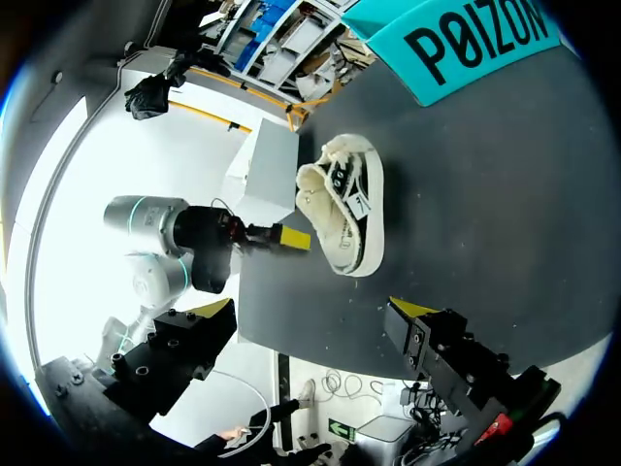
Input: What would the coordinates of the shoe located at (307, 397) be in the camera's reference frame (x forward, y left, z up), in centimetres?
Output: [124.9, 2.6, -135.6]
Input: where is the sneaker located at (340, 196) relative to the camera? answer as x, y, z in centimetres, using x forward, y left, z up.
Output: [27.1, -4.0, 4.5]
